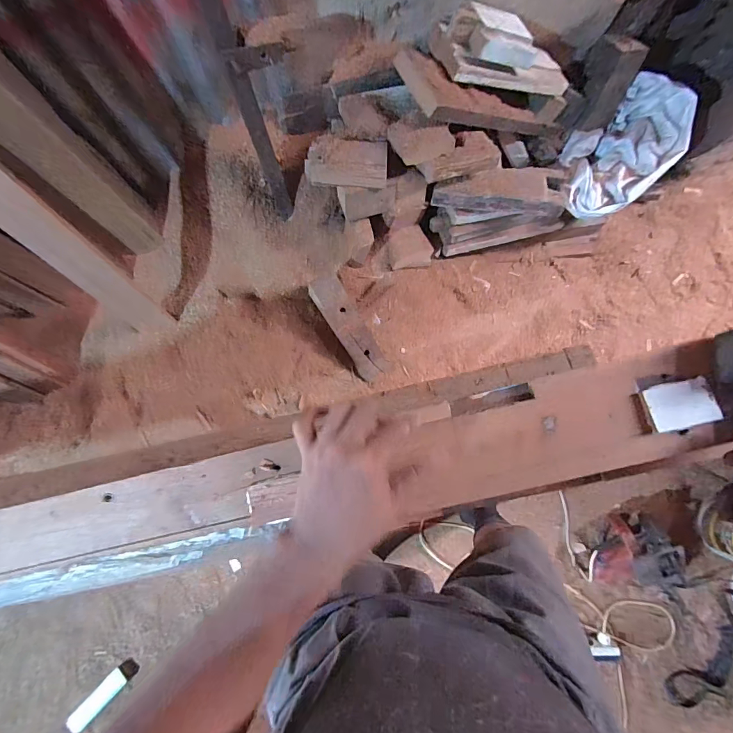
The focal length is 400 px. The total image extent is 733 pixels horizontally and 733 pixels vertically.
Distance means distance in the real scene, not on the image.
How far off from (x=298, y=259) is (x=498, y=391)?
813 mm

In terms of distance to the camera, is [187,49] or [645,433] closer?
[645,433]

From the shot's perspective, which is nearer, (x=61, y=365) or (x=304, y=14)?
(x=304, y=14)

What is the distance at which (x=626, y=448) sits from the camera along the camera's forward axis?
38.4 cm

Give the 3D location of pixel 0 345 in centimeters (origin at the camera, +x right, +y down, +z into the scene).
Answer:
(-93.9, -5.4, 101.5)

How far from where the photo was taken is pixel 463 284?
1.258 meters

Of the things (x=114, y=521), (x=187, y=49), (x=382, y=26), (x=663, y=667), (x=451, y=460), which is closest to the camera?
(x=451, y=460)

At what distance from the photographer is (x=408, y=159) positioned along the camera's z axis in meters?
0.915

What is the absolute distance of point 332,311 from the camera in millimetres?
1025

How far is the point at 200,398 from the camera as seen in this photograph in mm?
1036

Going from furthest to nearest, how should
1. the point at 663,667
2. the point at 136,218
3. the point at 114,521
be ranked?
1. the point at 663,667
2. the point at 136,218
3. the point at 114,521

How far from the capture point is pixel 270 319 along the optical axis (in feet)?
3.575

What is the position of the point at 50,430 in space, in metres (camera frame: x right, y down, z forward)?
(-0.919, 0.185, 1.151)

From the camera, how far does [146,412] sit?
1.036 m

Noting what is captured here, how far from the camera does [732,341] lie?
368 mm

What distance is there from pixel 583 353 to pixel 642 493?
96.8 centimetres

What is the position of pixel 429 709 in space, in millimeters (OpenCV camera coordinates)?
(42, 229, 264)

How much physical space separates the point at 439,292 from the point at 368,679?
105.8 cm

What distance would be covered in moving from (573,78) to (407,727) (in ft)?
4.525

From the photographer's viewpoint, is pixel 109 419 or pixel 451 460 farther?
pixel 109 419

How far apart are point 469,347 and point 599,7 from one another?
880mm

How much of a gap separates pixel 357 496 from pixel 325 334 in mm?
804

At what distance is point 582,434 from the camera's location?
0.394 meters
